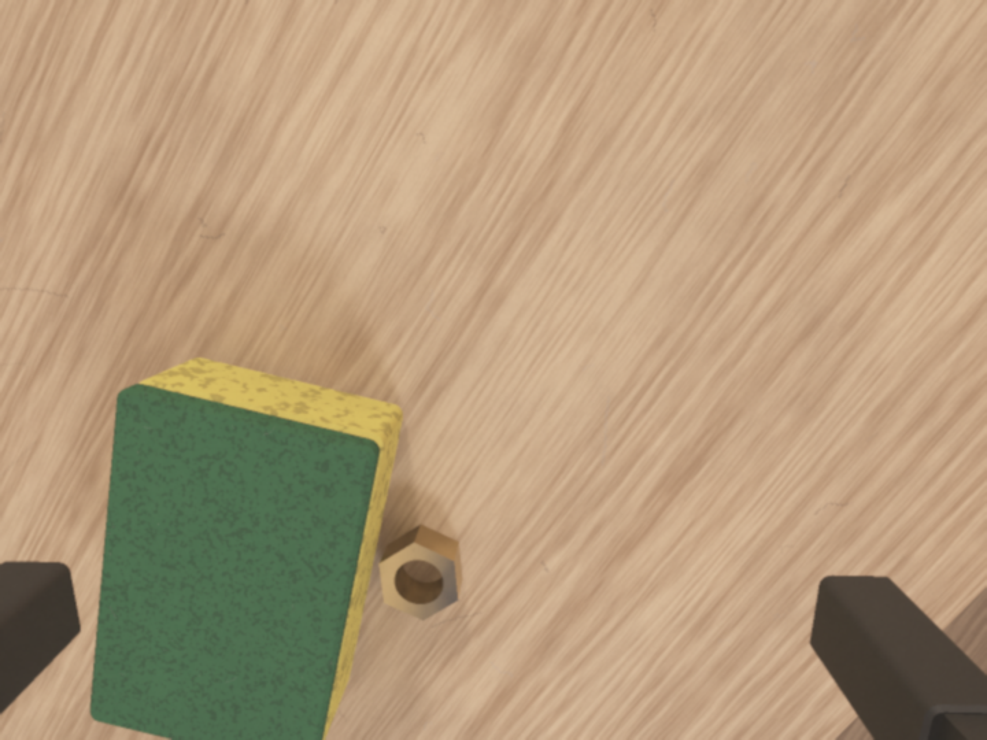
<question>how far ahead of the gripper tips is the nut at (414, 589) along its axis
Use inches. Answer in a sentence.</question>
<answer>The nut at (414, 589) lies ahead of the gripper tips, along the gripper axis, by 2.7 in.</answer>
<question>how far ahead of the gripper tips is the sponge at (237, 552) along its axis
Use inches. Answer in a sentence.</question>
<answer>The sponge at (237, 552) lies ahead of the gripper tips, along the gripper axis, by 1.7 in.</answer>
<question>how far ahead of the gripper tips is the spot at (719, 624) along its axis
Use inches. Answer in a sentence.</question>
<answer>The spot at (719, 624) lies ahead of the gripper tips, along the gripper axis, by 2.7 in.</answer>
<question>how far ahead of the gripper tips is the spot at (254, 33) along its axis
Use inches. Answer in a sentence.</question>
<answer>The spot at (254, 33) lies ahead of the gripper tips, along the gripper axis, by 3.1 in.</answer>
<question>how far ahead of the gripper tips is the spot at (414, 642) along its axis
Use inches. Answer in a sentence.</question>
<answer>The spot at (414, 642) lies ahead of the gripper tips, along the gripper axis, by 2.9 in.</answer>
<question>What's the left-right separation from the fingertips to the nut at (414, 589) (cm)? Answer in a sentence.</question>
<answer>Centering the tool tip on the nut at (414, 589) calls for a sideways translation of 1.5 cm left.</answer>
